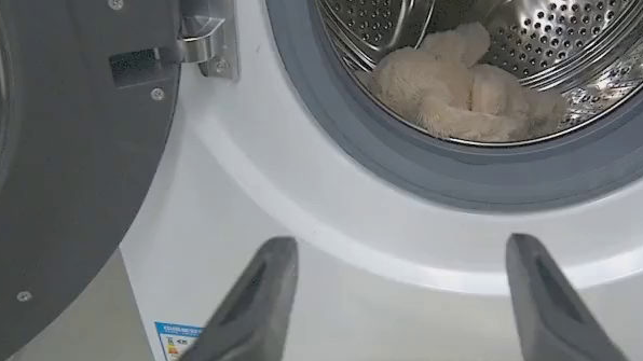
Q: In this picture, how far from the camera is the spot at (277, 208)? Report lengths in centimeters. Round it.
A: approx. 44 centimeters
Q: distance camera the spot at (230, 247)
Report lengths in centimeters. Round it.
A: approx. 47 centimeters
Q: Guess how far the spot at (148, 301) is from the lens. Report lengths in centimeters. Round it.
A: approx. 53 centimeters
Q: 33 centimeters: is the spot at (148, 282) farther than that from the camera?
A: yep
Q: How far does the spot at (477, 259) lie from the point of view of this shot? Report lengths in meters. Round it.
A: approx. 0.45 meters
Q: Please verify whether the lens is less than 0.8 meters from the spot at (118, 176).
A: yep
